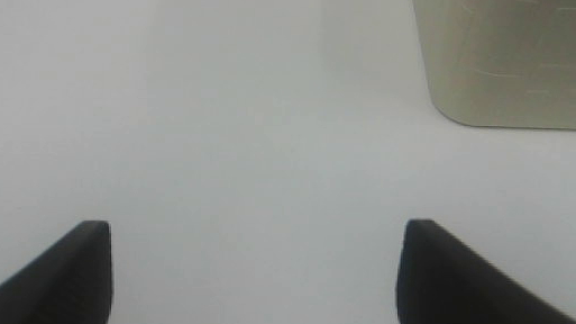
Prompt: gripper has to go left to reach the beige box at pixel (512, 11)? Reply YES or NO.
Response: NO

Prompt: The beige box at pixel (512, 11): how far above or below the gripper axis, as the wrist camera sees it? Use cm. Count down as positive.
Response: -0.9

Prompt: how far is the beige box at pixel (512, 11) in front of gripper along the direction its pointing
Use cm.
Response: 23.1

